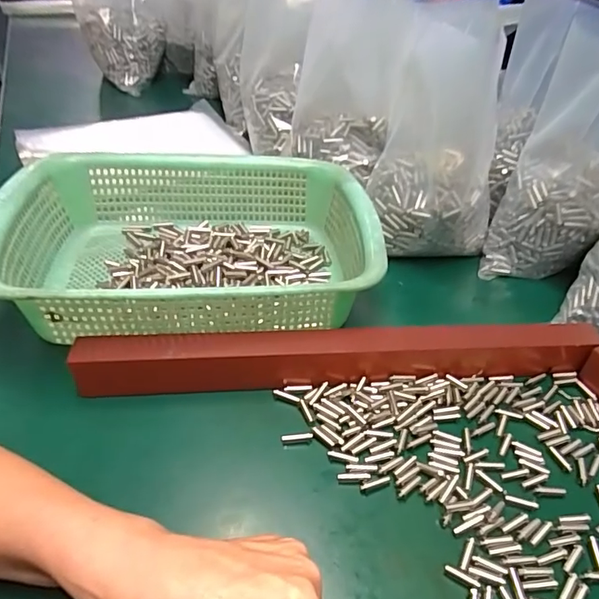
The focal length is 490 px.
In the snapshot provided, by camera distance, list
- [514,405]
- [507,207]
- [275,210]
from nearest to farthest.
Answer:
[514,405] → [507,207] → [275,210]

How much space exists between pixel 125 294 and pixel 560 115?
1.306 feet

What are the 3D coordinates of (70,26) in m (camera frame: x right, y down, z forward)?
(-0.498, -0.601, 1.210)

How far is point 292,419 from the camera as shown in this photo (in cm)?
35.7

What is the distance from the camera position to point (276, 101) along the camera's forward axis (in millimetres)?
636

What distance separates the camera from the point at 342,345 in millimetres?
362

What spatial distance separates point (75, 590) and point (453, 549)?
0.655ft

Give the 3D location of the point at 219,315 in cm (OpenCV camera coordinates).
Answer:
(-5.9, 1.4, 38.1)

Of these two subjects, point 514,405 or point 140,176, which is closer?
point 514,405

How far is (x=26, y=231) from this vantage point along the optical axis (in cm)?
42.7

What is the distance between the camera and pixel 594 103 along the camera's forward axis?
15.21 inches

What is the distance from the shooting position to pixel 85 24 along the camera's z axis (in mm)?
845

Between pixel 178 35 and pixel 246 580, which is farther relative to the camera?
pixel 178 35

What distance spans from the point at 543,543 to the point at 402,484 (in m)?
0.09

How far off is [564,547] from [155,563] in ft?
0.77

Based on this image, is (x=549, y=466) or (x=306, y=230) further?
(x=306, y=230)

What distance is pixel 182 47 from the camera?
2.837ft

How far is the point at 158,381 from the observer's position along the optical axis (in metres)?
0.37

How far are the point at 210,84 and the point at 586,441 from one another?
75.7cm

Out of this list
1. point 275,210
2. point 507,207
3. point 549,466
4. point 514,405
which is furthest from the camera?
point 275,210

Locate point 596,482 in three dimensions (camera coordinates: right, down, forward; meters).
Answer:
(0.204, 0.126, 0.309)

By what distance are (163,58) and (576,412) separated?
856mm

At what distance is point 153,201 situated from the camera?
0.53m
